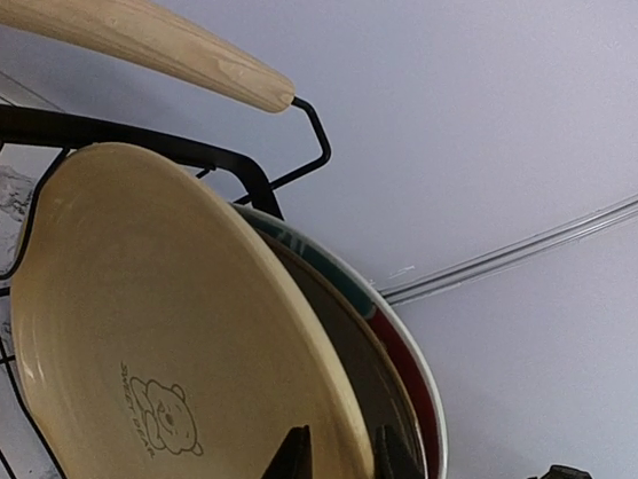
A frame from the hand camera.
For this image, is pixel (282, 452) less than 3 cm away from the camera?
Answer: no
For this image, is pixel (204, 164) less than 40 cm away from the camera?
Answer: yes
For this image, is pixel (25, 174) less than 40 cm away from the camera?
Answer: yes
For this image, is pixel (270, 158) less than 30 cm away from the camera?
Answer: no
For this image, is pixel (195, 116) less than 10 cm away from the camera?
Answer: no
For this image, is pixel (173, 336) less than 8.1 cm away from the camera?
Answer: no
